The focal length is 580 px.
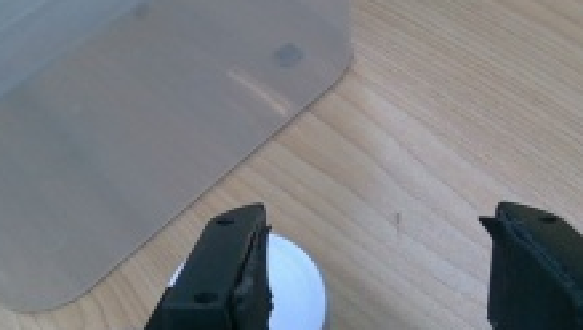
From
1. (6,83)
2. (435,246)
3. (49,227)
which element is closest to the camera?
(6,83)

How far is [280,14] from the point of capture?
0.635ft

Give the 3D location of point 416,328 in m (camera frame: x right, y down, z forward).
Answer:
(0.040, 0.053, 0.180)

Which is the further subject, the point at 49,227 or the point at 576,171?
the point at 576,171

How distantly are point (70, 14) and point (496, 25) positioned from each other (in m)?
0.180

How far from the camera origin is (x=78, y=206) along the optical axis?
17.8 centimetres

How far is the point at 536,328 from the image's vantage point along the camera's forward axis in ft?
0.257

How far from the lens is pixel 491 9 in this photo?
255 millimetres

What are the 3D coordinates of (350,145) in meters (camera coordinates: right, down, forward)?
(0.023, -0.007, 0.224)

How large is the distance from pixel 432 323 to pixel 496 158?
0.228 feet

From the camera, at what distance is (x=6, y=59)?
0.134 m

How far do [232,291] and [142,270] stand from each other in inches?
5.50

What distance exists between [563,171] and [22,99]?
0.174 metres

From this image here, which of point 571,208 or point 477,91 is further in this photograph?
point 477,91

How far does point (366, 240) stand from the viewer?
20.0 cm

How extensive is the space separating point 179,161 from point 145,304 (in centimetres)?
5.0

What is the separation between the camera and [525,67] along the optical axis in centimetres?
23.4

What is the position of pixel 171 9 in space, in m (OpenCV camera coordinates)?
(-0.031, -0.041, 0.159)

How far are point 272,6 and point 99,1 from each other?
62 millimetres

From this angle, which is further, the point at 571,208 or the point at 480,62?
the point at 480,62

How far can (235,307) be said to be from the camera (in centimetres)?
7.4

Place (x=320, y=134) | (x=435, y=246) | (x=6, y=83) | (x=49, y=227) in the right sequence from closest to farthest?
(x=6, y=83) < (x=49, y=227) < (x=435, y=246) < (x=320, y=134)

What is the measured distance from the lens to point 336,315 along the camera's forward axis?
0.187 m
